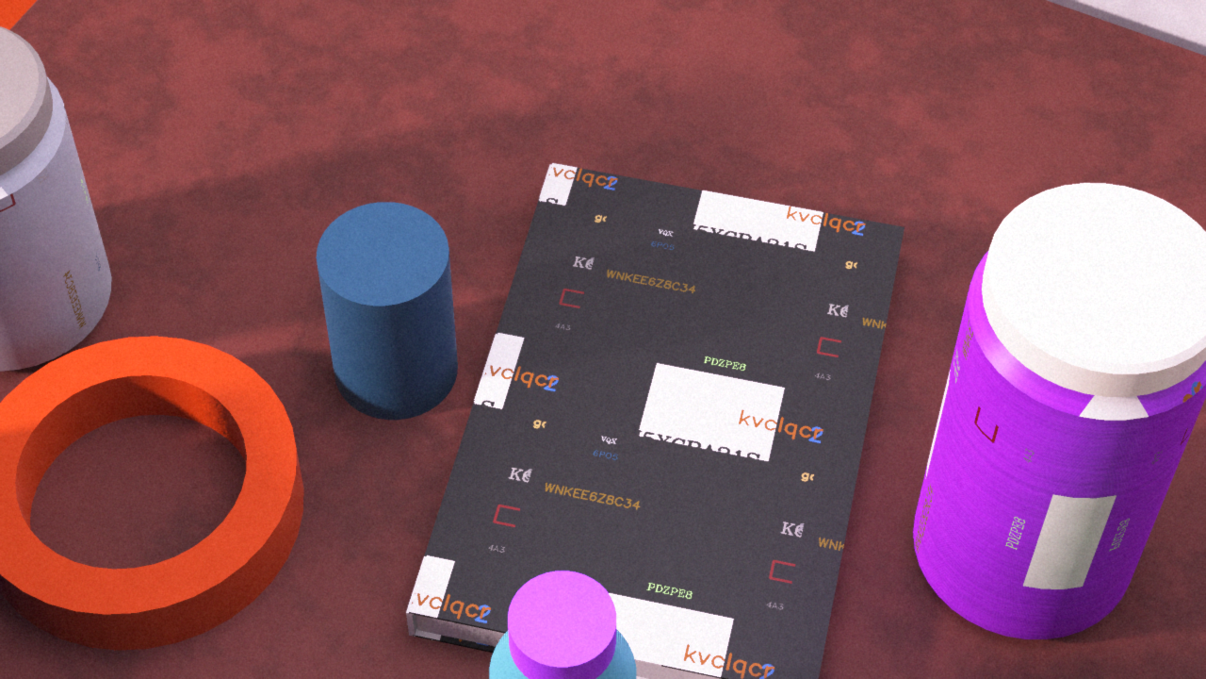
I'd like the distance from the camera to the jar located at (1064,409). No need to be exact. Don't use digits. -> Sixty-one centimetres
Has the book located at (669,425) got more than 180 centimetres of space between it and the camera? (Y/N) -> N
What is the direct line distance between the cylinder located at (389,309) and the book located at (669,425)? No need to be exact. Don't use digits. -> Eleven centimetres
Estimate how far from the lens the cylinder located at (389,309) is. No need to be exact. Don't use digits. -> Seventy-one centimetres
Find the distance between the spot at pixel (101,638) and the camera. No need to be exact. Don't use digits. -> Seventy-one centimetres
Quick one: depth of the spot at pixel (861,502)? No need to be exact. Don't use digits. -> Seventy-five centimetres
